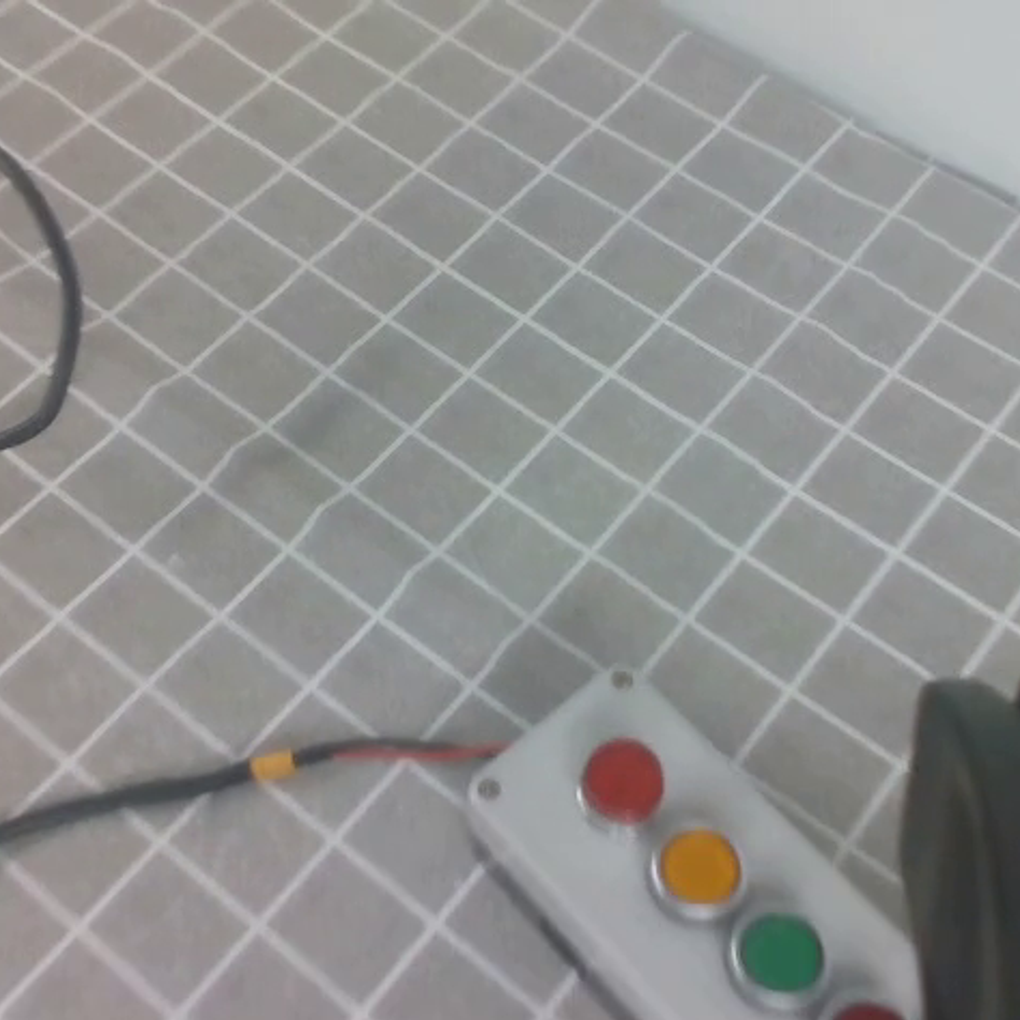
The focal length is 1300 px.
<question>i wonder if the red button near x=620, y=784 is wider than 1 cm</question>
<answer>yes</answer>
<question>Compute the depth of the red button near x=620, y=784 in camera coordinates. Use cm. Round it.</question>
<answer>about 41 cm</answer>
